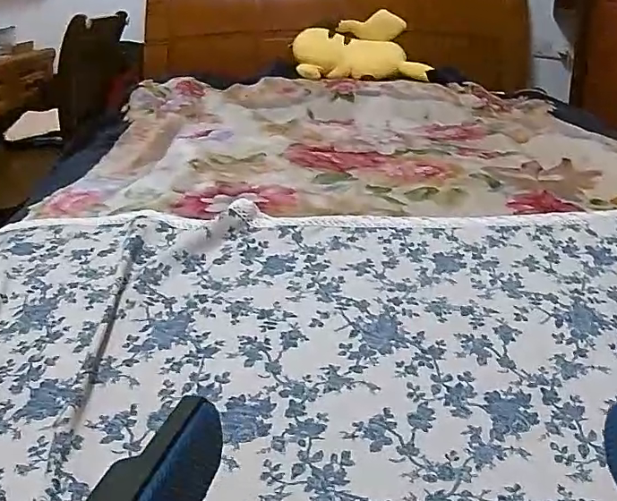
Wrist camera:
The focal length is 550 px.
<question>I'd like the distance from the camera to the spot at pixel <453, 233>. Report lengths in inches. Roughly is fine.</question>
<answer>~29 inches</answer>
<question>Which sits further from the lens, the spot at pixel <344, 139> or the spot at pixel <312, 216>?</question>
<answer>The spot at pixel <344, 139></answer>
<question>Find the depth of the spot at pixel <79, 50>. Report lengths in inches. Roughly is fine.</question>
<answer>~47 inches</answer>
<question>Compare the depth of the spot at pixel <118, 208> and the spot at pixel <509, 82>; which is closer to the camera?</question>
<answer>The spot at pixel <118, 208></answer>
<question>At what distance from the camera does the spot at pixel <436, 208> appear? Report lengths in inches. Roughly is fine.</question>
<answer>~33 inches</answer>
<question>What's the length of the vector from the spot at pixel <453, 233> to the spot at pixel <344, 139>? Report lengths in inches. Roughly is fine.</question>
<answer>~24 inches</answer>
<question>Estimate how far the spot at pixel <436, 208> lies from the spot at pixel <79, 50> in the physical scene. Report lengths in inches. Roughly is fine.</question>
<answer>~37 inches</answer>
